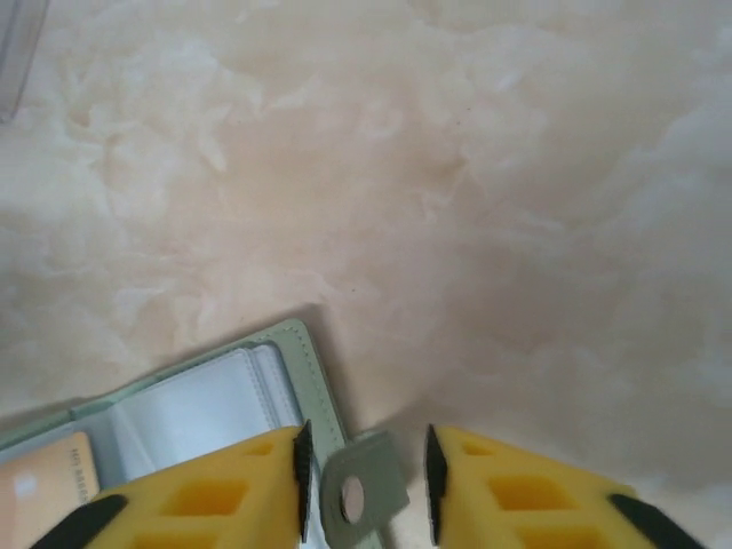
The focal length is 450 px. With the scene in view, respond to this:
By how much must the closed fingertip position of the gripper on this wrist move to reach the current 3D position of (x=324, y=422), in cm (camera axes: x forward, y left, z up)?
(4.7, 1.4, -0.9)

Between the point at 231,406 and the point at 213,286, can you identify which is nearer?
the point at 231,406

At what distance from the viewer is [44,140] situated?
190 millimetres

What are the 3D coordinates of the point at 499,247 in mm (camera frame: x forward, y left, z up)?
(136, -40, 10)

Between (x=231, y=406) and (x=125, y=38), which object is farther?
(x=125, y=38)

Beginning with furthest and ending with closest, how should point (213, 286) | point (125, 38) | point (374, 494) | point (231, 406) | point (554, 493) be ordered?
point (125, 38) > point (213, 286) > point (231, 406) > point (374, 494) > point (554, 493)

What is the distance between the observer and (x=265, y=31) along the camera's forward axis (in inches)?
6.53

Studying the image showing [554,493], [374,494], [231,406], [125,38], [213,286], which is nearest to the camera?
[554,493]

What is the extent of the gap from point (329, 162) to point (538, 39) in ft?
0.25

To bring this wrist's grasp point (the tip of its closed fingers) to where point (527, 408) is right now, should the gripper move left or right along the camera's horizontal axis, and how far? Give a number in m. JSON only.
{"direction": "right", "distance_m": 0.046}

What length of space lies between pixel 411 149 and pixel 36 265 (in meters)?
0.16

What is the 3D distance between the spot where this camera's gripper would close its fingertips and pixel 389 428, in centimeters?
4.7

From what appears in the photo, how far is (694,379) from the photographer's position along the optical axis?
0.12 m

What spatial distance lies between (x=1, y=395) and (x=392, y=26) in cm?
20.8

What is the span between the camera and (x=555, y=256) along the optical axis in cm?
13.1

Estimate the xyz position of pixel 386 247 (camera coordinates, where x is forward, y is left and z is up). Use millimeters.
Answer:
(145, -6, 10)

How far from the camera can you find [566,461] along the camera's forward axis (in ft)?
0.41

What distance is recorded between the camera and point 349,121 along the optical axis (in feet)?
0.50

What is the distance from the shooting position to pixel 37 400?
0.577 feet

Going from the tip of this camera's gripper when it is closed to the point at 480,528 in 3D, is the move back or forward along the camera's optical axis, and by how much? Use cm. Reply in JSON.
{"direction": "back", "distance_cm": 3.8}

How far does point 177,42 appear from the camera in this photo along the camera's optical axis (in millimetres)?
176

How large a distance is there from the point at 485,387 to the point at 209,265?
10.3cm

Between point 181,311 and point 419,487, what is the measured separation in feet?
0.33

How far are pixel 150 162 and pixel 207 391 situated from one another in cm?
9.3

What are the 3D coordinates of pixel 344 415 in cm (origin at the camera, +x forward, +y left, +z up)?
(14.3, 0.7, -4.3)

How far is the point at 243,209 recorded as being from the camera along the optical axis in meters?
0.16

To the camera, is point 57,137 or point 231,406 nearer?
point 231,406
